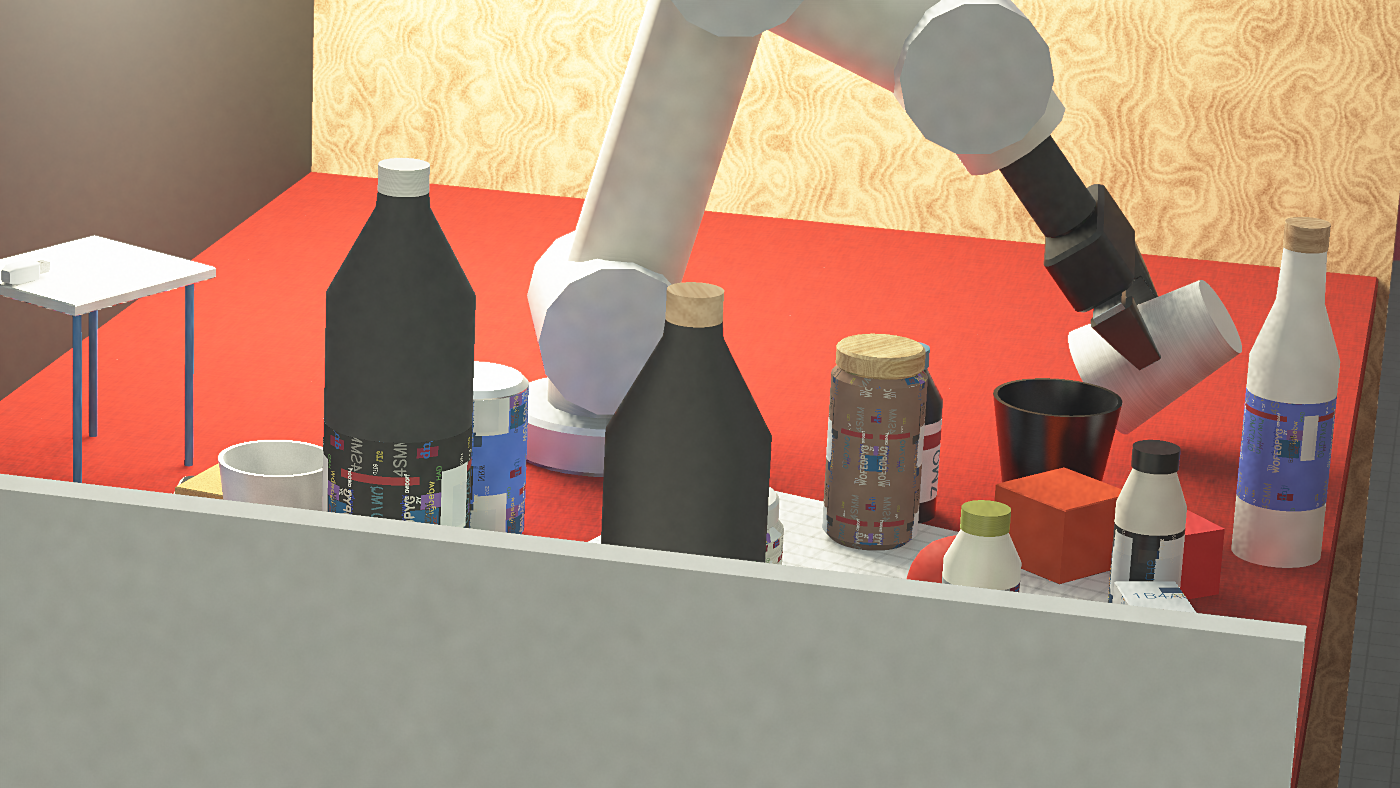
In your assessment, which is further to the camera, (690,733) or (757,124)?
(757,124)

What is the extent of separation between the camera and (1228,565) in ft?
8.255

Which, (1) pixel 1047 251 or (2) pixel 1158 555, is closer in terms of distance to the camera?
(2) pixel 1158 555

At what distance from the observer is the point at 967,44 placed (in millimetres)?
2574

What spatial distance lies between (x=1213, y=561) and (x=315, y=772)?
0.896 m

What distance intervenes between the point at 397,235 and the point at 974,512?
0.386 metres

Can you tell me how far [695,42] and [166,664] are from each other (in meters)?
0.961

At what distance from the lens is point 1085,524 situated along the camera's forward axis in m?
2.464

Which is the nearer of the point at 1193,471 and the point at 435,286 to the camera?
the point at 435,286

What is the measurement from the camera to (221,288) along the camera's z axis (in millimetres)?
3043

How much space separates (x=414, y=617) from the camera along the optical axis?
5.522 ft

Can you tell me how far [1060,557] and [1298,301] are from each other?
23.2 cm

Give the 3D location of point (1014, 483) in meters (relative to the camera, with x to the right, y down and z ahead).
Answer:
(0.209, 0.059, 2.496)

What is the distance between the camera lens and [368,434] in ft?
7.184

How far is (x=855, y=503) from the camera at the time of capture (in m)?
2.497

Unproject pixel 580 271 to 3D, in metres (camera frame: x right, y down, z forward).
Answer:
(-0.083, -0.085, 2.610)

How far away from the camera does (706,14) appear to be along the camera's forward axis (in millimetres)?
2549
